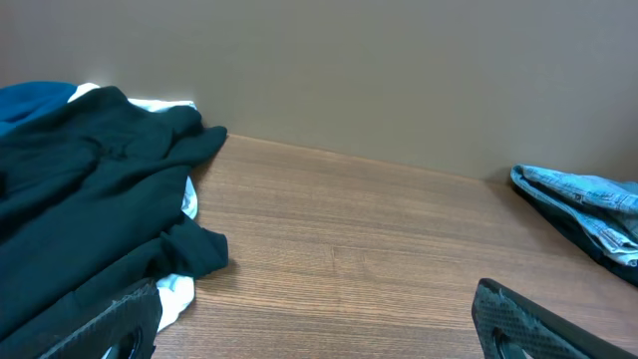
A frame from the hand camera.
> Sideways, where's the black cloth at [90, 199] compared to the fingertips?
left 21.7 centimetres
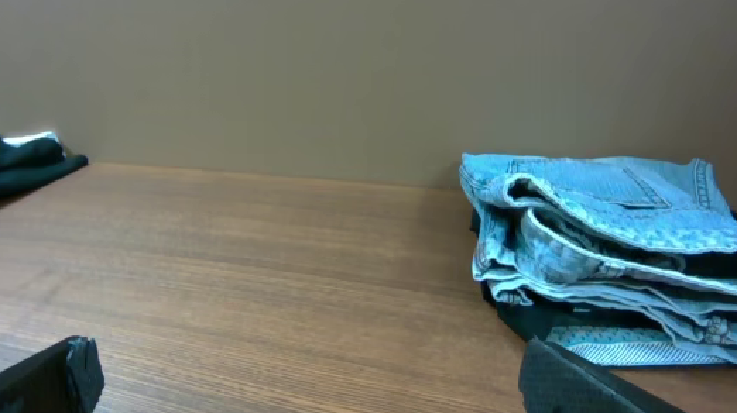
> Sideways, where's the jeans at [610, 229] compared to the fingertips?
right 20.9 centimetres
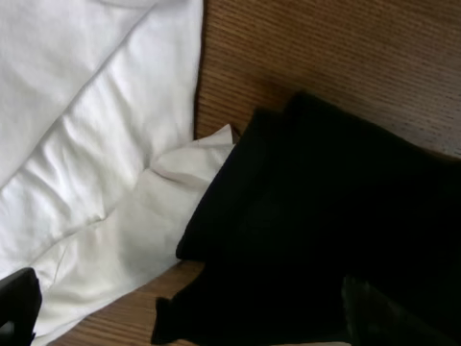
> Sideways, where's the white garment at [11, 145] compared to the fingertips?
left 8.2 centimetres
